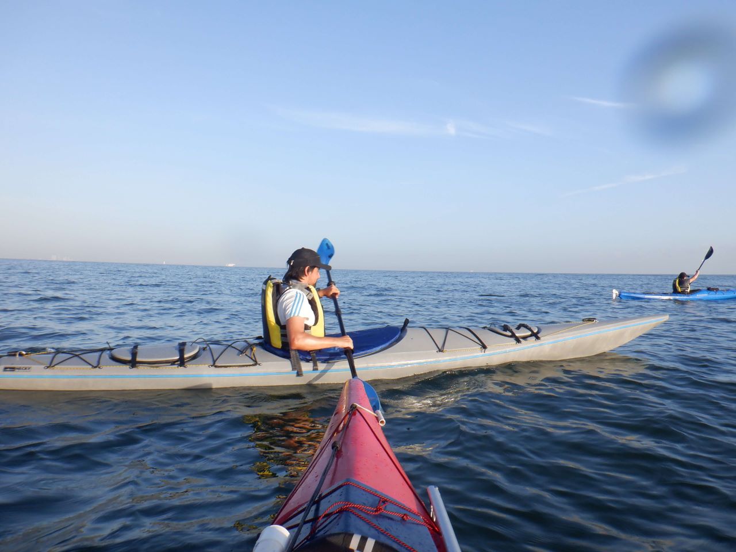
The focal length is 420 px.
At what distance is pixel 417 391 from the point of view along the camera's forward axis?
18.9 feet

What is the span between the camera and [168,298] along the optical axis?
18.6 meters

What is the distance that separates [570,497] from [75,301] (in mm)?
17439

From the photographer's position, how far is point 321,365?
226 inches

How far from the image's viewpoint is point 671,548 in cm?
260

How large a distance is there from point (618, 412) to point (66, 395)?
268 inches

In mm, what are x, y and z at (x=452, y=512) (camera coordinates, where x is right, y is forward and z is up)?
(596, 2928, -1664)

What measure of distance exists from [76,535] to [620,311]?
17.3 metres

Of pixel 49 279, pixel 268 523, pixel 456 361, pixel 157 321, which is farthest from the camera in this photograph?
pixel 49 279

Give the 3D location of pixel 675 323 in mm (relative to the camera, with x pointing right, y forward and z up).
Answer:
(9342, 12656, -1442)

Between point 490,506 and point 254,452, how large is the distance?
6.94 ft

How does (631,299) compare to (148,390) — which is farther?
(631,299)

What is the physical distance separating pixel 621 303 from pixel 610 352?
13677mm

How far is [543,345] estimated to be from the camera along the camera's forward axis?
721 cm

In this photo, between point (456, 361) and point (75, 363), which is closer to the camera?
point (75, 363)

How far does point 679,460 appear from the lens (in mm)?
3725

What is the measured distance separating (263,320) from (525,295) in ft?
68.1

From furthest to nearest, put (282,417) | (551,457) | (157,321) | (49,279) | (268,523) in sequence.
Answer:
1. (49,279)
2. (157,321)
3. (282,417)
4. (551,457)
5. (268,523)

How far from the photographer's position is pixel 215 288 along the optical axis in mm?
27438

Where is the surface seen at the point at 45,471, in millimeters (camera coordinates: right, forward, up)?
(-2691, 3471, -1632)

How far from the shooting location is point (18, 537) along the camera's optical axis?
2604 mm

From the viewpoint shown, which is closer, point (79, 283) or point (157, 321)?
point (157, 321)

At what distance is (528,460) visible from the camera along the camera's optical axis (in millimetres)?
3744
